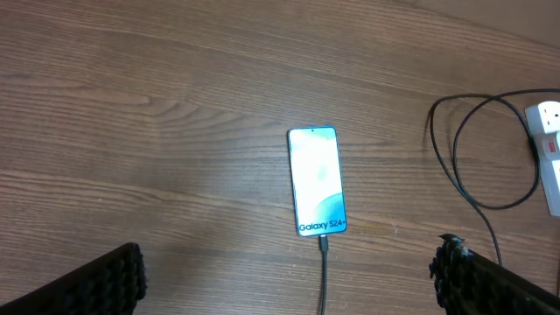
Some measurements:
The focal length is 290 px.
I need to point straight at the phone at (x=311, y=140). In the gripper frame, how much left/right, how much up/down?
4.6 centimetres right, then 9.0 centimetres down
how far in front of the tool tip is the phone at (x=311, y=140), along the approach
31.9 centimetres
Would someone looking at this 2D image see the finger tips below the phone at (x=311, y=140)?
Yes
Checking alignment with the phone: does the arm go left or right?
Right
